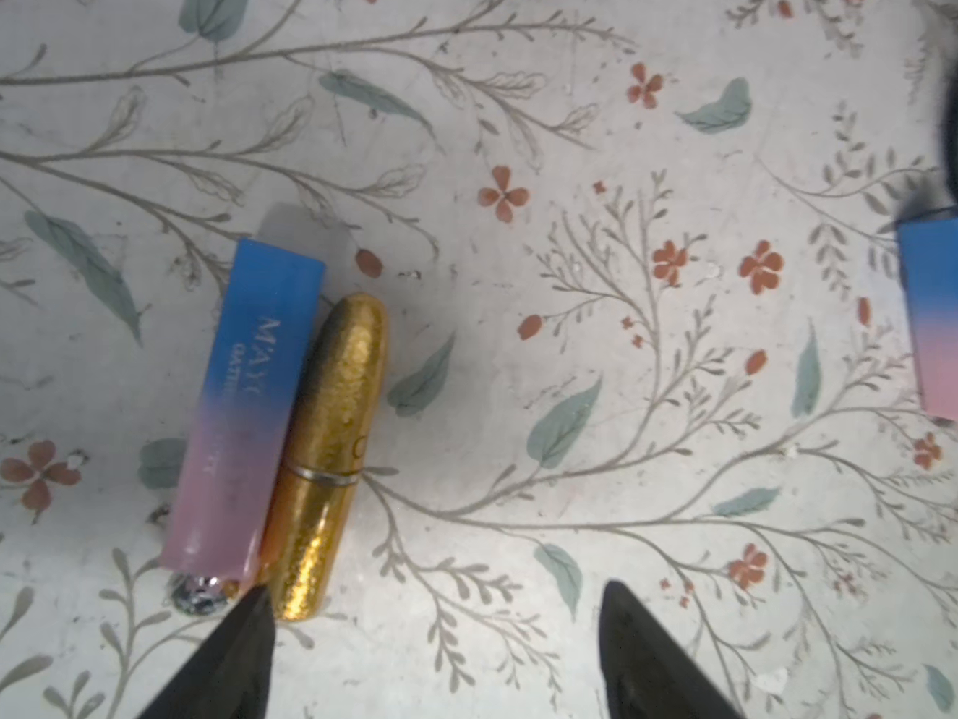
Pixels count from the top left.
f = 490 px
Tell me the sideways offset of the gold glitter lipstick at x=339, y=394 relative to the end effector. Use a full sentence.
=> Measured sideways from the fingers, the position of the gold glitter lipstick is 22 millimeters to the left.
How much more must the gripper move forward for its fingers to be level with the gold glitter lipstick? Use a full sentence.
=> Measured along the approach axis, the fingertips are short of the gold glitter lipstick by 32 millimeters.
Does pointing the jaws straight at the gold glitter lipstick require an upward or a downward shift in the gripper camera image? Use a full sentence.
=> In the camera picture, the jaws need to travel toward the gold glitter lipstick by going up.
